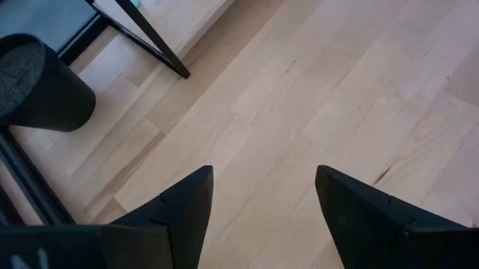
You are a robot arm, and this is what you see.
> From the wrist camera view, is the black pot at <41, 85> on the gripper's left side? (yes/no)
yes
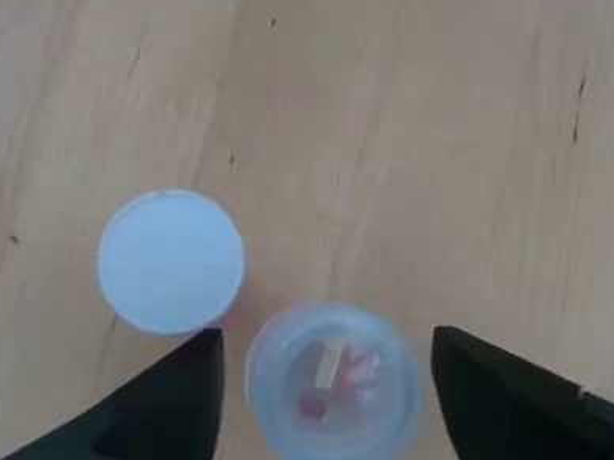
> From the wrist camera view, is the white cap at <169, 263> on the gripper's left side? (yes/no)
yes
